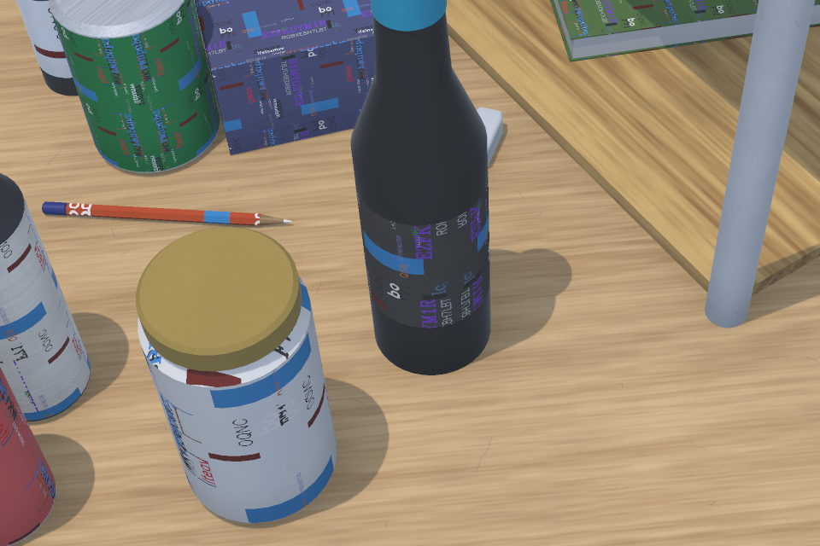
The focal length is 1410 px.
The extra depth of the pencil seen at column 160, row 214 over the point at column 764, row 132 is 17 cm.
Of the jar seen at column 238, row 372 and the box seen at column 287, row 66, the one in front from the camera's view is the jar.
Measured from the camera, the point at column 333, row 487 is 67 cm away.
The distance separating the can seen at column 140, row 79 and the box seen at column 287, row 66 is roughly 8 cm.
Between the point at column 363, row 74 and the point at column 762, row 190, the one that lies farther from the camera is the point at column 363, row 74.
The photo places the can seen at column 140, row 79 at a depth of 75 cm.
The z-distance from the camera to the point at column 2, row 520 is 64 cm.
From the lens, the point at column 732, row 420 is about 68 cm away.
